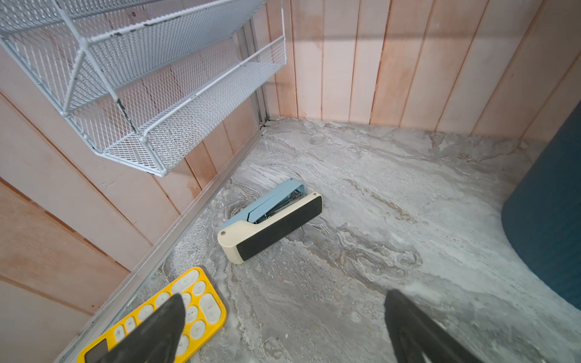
Estimate depth: the stapler at pixel (x=270, y=220). Give it in meters. Round it. Just the number. -> 0.27
gripper axis vs the stapler at pixel (x=270, y=220): inside 0.036 meters? Reply YES or NO. -> NO
